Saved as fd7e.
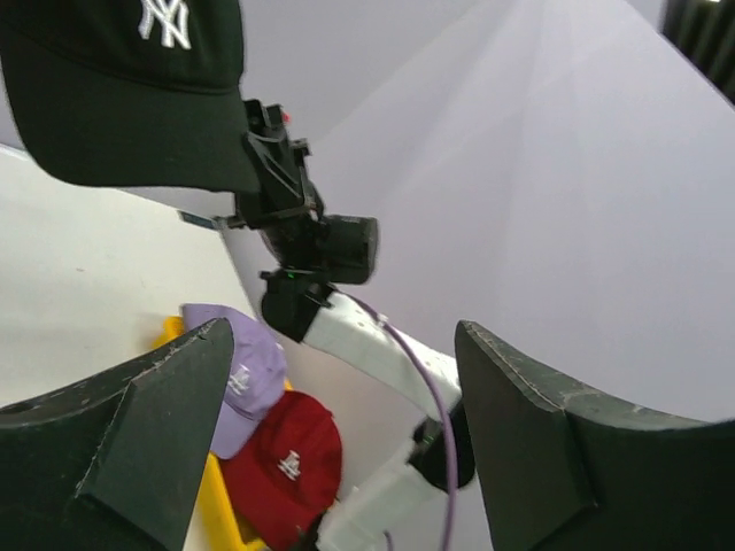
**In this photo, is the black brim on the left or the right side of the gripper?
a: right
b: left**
b

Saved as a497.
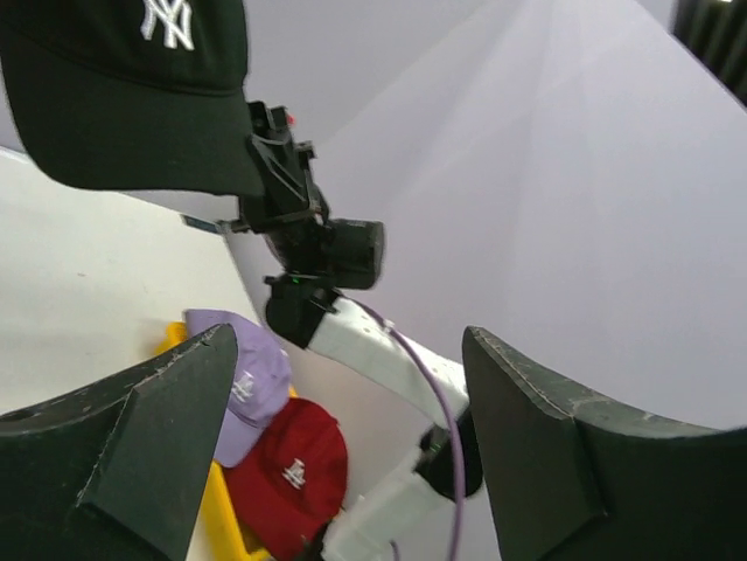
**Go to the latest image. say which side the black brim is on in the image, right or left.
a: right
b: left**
b

